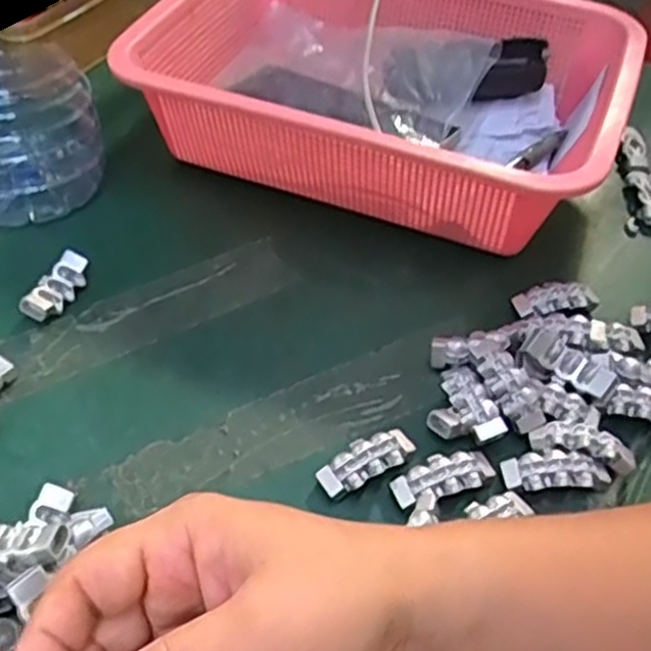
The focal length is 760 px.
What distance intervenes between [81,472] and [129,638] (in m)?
0.135

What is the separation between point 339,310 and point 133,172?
7.17 inches

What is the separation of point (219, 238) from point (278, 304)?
69 millimetres

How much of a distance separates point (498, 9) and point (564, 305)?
23.6 cm

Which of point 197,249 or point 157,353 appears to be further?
point 197,249

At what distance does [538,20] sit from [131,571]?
1.512ft

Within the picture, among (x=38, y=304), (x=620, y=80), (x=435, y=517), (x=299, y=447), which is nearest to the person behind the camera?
(x=435, y=517)

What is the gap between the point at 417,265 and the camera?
46.3cm

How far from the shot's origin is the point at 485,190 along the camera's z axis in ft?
1.352

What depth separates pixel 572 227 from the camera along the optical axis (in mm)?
494

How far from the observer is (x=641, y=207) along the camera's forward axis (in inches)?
19.58

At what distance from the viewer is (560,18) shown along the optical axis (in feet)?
1.707

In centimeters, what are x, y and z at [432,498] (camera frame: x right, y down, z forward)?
(4.8, 7.7, 34.2)

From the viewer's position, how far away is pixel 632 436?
1.247 feet

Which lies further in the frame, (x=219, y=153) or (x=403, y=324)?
(x=219, y=153)

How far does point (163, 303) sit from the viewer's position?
430 mm

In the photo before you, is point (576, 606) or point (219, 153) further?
point (219, 153)

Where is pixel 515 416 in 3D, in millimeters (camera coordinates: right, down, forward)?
(92, 44, 374)

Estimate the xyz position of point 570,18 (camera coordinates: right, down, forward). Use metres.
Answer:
(0.165, -0.206, 0.516)

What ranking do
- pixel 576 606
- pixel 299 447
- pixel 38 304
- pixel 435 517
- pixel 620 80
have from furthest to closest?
pixel 620 80 > pixel 38 304 > pixel 299 447 > pixel 435 517 > pixel 576 606

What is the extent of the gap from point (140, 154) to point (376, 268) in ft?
0.616

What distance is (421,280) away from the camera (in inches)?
18.01

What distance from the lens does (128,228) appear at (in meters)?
0.476
